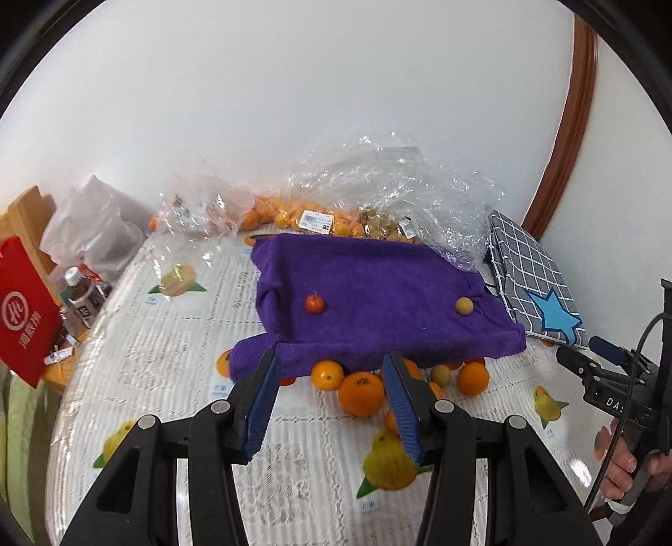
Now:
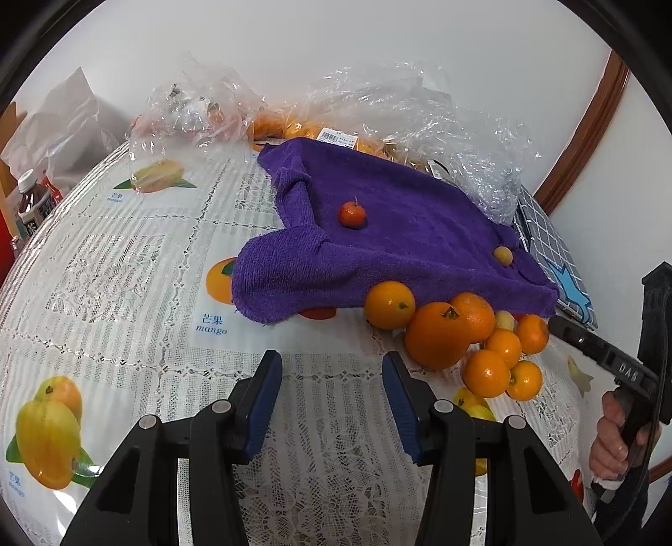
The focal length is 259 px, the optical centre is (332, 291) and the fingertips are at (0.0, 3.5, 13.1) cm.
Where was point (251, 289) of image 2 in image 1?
[239, 372]
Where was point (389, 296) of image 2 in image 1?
[322, 371]
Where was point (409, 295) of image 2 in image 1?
[336, 370]
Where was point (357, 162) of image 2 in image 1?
[330, 246]
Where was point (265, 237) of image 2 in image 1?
[244, 341]
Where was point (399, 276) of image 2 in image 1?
[332, 356]
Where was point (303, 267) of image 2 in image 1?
[264, 360]
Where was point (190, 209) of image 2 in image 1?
[204, 311]
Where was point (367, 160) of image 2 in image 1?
[338, 242]
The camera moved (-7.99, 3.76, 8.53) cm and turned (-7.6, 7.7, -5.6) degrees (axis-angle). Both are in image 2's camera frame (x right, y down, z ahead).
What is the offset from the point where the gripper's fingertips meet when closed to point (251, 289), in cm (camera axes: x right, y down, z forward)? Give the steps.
In image 1: (239, 372)
Lens distortion: too large to triangulate
Depth by eye: about 13.0 cm
Right of the camera = (x - centre x) * depth / focal length = (251 - 332) * 13.0 / 259 = -4.1 cm
Down from the camera = (y - centre y) * depth / focal length = (289 - 291) * 13.0 / 259 = -0.1 cm
From the fingertips = (right, down, depth) - fingertips = (-4.1, -0.1, 13.0) - (0.0, 3.5, 13.1) = (-4.1, -3.6, -0.1) cm
Would the fingertips close on that exact spot? no
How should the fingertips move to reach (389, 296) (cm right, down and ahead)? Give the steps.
In image 1: (322, 371)
Lens distortion: small
Corrected for the turn = (322, 371) rotated by (7.6, -7.7, 5.6) degrees = (282, 333)
Parallax in x = 282 - 389 = -107 px
Pixels from centre = 282 - 332 = -50 px
Depth = (focal length * move right - pixels from centre * move ahead) / parallax = (259 * (-7.99) - (-50) * 8.53) / (-107) = (-2069.41 - (-426.5)) / (-107) = -1642.91 / (-107) = 15.4 cm
Right of the camera = (x - centre x) * depth / focal length = (389 - 332) * 15.4 / 259 = 3.4 cm
Down from the camera = (y - centre y) * depth / focal length = (296 - 291) * 15.4 / 259 = 0.3 cm
From the fingertips = (right, down, depth) - fingertips = (3.4, 0.3, 15.4) - (0.0, 3.5, 13.1) = (3.4, -3.2, 2.3) cm
Would the fingertips close on that exact spot? no
